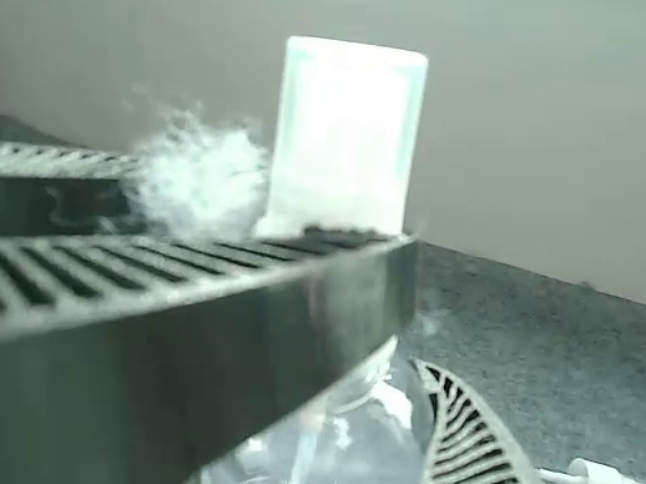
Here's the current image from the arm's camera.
Estimate the distance between the camera and pixel x=503, y=470. Answer in inches. Format: JSON
Answer:
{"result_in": 3.4}
depth from camera for pixel x=566, y=82
Answer in inches. Format: JSON
Answer:
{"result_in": 16.0}
Could you estimate how far pixel x=62, y=87 is from the camera? Answer in inches. Format: JSON
Answer:
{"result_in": 25.1}
Which has the larger distance to the camera, pixel x=504, y=268 or pixel x=292, y=467? Format: JSON
Answer:
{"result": "pixel x=504, y=268"}
What is the distance between pixel x=566, y=82 and pixel x=504, y=268, measured point to point? Answer in inches. Format: JSON
Answer:
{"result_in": 5.9}
